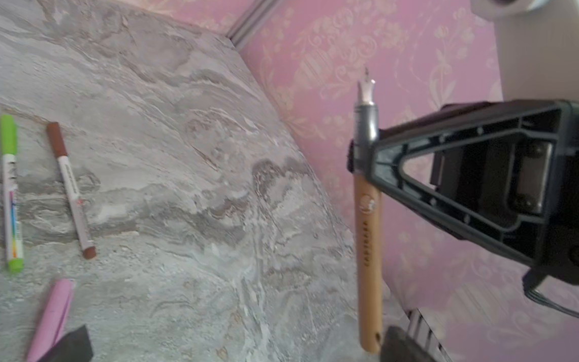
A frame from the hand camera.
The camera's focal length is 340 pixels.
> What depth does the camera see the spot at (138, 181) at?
38.1 centimetres from the camera.
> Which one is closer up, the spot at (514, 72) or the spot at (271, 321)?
It's the spot at (514, 72).
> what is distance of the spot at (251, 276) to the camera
Its depth is about 45.1 centimetres.
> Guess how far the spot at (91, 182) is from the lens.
Around 33.2 centimetres.
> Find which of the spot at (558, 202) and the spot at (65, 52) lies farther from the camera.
The spot at (65, 52) is deeper.
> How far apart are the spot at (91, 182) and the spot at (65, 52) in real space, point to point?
It comes to 18.2 centimetres.
